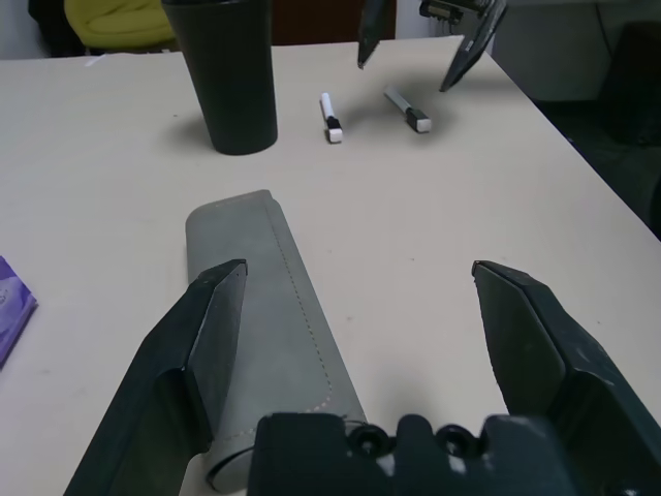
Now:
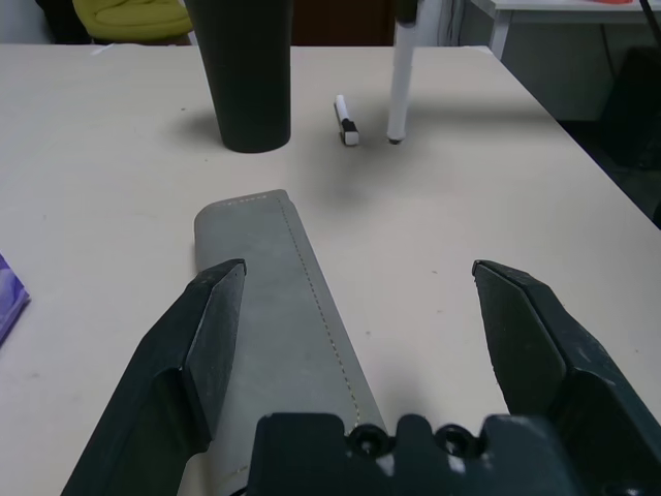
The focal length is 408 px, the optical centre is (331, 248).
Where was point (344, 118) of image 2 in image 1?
[329, 115]
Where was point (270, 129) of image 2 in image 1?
[256, 130]
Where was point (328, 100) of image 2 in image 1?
[314, 98]
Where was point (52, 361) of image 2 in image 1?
[59, 359]
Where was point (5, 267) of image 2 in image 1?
[12, 275]
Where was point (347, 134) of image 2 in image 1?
[332, 132]
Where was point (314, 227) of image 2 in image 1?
[300, 223]
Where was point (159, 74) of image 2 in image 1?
[150, 82]
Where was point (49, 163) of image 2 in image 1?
[48, 176]
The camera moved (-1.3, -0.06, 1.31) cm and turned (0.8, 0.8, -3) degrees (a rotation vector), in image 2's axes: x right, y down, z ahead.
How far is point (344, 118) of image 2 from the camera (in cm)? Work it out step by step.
In image 1: (329, 115)
Lens distortion: small
With the camera's turn undone = (329, 115) rotated by (-0.8, -0.8, 3) degrees = (330, 121)
Parallax in x = 330 - 344 = -14 px
Pixels from centre = 330 - 331 = -1 px
Depth = (focal length * move right - pixels from centre * move ahead) / parallax = (408 * (-1.3) - (-1) * 1.31) / (-14) = (-530.4 - (-1.31)) / (-14) = -529.09 / (-14) = 37.8 cm
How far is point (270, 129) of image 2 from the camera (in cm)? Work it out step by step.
In image 1: (256, 130)
Lens distortion: small
With the camera's turn undone = (256, 130) rotated by (-0.8, -0.8, 3) degrees = (257, 132)
Parallax in x = 257 - 270 = -13 px
Pixels from centre = 257 - 331 = -74 px
Depth = (focal length * move right - pixels from centre * move ahead) / parallax = (408 * (-1.3) - (-74) * 1.31) / (-13) = (-530.4 - (-96.94)) / (-13) = -433.46 / (-13) = 33.3 cm
